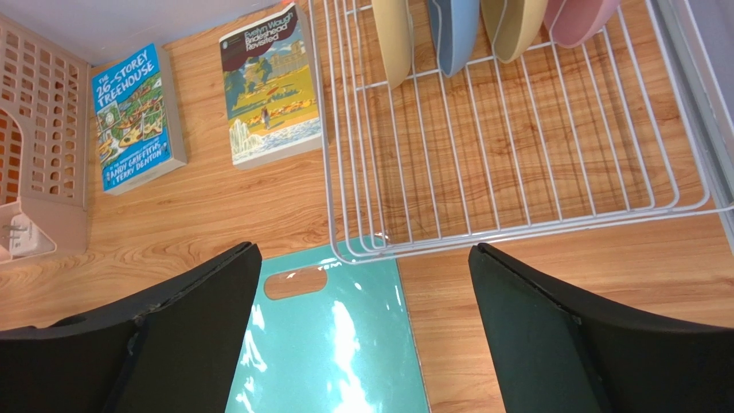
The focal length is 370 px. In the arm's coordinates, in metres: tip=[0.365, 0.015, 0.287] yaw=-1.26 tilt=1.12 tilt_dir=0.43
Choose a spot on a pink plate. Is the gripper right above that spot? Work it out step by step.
Pink plate: at (582, 16)
Where the gripper would land: (426, 274)
Error right in the picture ≈ 0.155 m
Error up in the picture ≈ 0.212 m
Picture right, in the arm's axes = (cos(yaw), sin(yaw)) = (cos(-1.26), sin(-1.26)) = (0.306, -0.952)
Picture up, in the arm's axes = (-sin(yaw), cos(yaw)) = (0.952, 0.306)
Move = error right × picture right + error up × picture up = 0.155 × (0.306, -0.952) + 0.212 × (0.952, 0.306) = (0.249, -0.083) m
Goal = tip + move = (0.365, 0.015) + (0.249, -0.083) = (0.614, -0.068) m
Distance to move = √(0.249² + (-0.083)²) = 0.262 m
Lined up (within 0.02 m)? 0.262 ≥ 0.02, so no
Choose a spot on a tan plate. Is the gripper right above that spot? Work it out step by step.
Tan plate: at (393, 22)
Where the gripper would land: (426, 274)
Error right in the picture ≈ -0.003 m
Error up in the picture ≈ 0.206 m
Picture right, in the arm's axes = (cos(yaw), sin(yaw)) = (cos(-1.26), sin(-1.26)) = (0.306, -0.952)
Picture up, in the arm's axes = (-sin(yaw), cos(yaw)) = (0.952, 0.306)
Move = error right × picture right + error up × picture up = -0.003 × (0.306, -0.952) + 0.206 × (0.952, 0.306) = (0.195, 0.066) m
Goal = tip + move = (0.365, 0.015) + (0.195, 0.066) = (0.560, 0.081) m
Distance to move = √(0.195² + 0.066²) = 0.206 m
Lined up (within 0.02 m)? 0.206 ≥ 0.02, so no
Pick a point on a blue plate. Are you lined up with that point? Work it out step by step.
Blue plate: at (462, 22)
Where the gripper would land: (426, 274)
Error right in the picture ≈ 0.054 m
Error up in the picture ≈ 0.193 m
Picture right, in the arm's axes = (cos(yaw), sin(yaw)) = (cos(-1.26), sin(-1.26)) = (0.306, -0.952)
Picture up, in the arm's axes = (-sin(yaw), cos(yaw)) = (0.952, 0.306)
Move = error right × picture right + error up × picture up = 0.054 × (0.306, -0.952) + 0.193 × (0.952, 0.306) = (0.200, 0.008) m
Goal = tip + move = (0.365, 0.015) + (0.200, 0.008) = (0.565, 0.023) m
Distance to move = √(0.200² + 0.008²) = 0.200 m
Lined up (within 0.02 m)? 0.200 ≥ 0.02, so no
